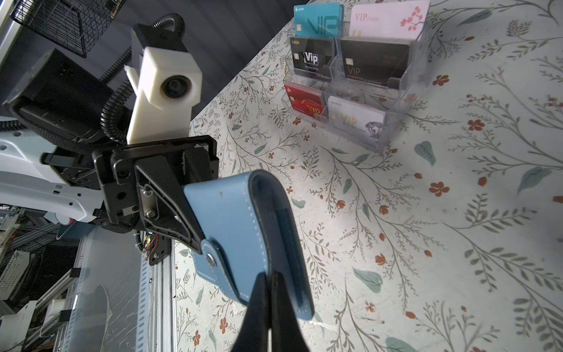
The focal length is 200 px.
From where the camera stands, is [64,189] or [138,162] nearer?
[138,162]

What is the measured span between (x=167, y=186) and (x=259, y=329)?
115 millimetres

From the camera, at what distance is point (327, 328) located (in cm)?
23.8

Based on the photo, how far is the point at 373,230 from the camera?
0.247 metres

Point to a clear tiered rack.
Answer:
(396, 100)

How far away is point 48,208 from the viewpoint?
0.333 metres

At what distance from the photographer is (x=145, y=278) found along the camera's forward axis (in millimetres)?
472

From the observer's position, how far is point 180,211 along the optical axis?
0.458 feet

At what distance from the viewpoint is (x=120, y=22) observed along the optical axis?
46.1 centimetres

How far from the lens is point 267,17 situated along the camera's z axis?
0.545 meters

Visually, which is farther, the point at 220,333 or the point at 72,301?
the point at 72,301

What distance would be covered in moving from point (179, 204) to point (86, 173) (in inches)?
7.22

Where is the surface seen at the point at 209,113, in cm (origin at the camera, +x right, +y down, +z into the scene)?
(-18.1, -15.8, 57.9)

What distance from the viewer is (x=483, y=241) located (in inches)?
7.58

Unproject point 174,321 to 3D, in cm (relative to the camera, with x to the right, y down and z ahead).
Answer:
(-18.4, 26.7, 37.4)

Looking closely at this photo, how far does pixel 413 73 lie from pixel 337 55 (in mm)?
98

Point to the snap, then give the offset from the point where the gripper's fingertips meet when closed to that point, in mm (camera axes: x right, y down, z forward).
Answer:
(210,258), offset (-40, 4, 37)

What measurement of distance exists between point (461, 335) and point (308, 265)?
0.155 metres

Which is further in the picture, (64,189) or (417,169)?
(64,189)
